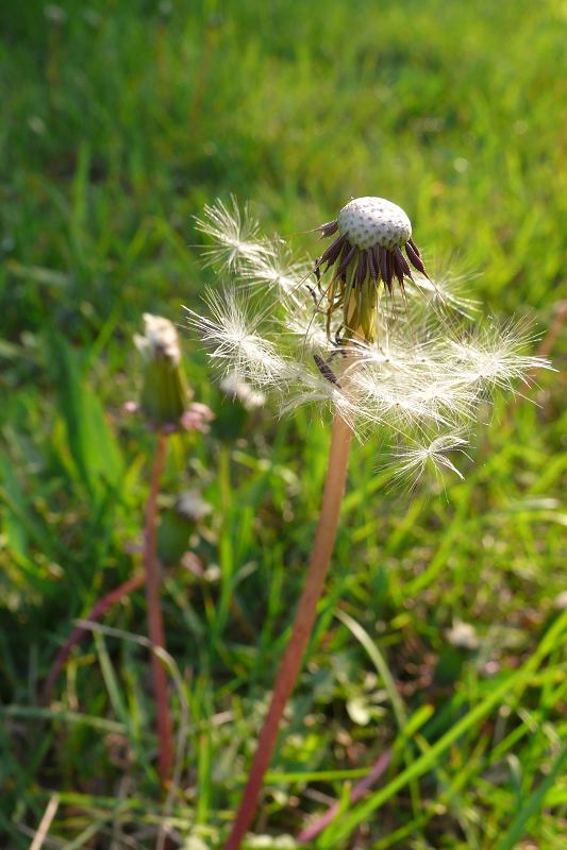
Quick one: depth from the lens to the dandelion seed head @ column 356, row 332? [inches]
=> The distance between the lens and the dandelion seed head @ column 356, row 332 is 7.7in.
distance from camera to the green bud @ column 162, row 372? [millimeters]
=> The green bud @ column 162, row 372 appears at a camera distance of 239mm.
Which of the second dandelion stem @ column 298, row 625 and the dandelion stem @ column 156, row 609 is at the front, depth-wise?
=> Comparing the second dandelion stem @ column 298, row 625 with the dandelion stem @ column 156, row 609, the nearer to the camera is the second dandelion stem.
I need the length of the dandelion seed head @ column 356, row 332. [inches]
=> The actual length of the dandelion seed head @ column 356, row 332 is close to 2.0in.
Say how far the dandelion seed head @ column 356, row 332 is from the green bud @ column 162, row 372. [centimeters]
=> From the dandelion seed head @ column 356, row 332 to the green bud @ column 162, row 372 it is 5.5cm.
